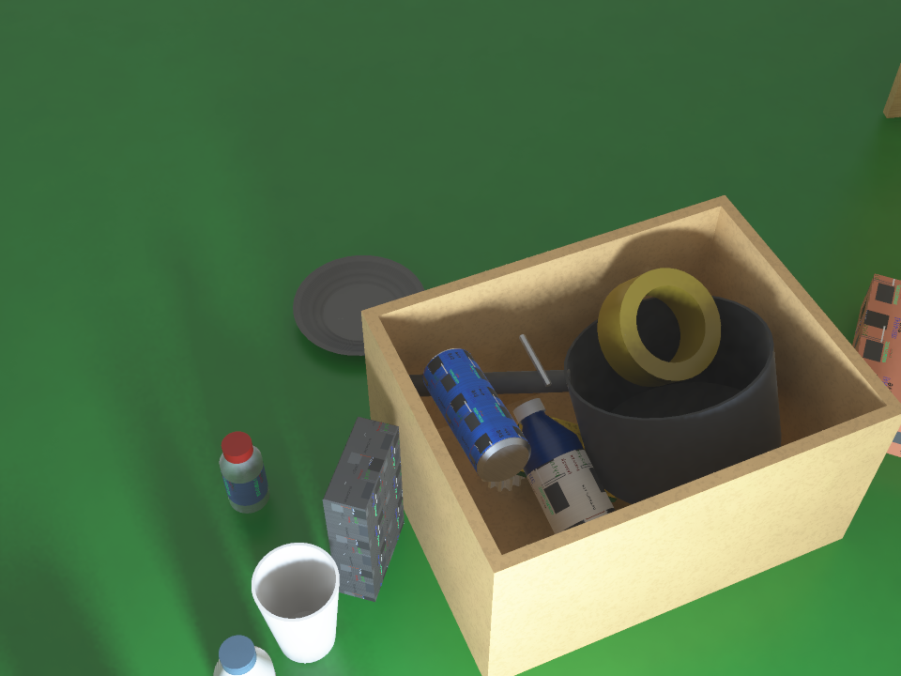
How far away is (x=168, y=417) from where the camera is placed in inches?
50.63

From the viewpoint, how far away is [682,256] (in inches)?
48.17

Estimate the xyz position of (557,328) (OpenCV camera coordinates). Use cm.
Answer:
(11.3, -1.0, 122.5)

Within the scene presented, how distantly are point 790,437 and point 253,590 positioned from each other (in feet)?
1.86

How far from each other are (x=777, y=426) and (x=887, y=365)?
0.22 m

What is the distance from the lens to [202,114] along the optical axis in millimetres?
1618

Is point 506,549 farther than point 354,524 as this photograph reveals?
Yes

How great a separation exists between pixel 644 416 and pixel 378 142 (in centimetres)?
58.6

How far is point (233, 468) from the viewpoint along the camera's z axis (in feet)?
3.78

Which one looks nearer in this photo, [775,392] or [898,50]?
[775,392]

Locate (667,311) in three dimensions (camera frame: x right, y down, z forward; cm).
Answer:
(22.5, -2.8, 120.1)

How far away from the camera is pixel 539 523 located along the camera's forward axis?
119.7cm

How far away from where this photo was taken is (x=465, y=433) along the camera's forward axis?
103.3 centimetres

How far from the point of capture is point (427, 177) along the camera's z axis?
60.45 inches

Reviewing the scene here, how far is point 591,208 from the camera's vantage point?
149.8 cm

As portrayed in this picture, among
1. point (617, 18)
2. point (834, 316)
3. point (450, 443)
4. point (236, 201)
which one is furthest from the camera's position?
point (617, 18)

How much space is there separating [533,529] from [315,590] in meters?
0.23
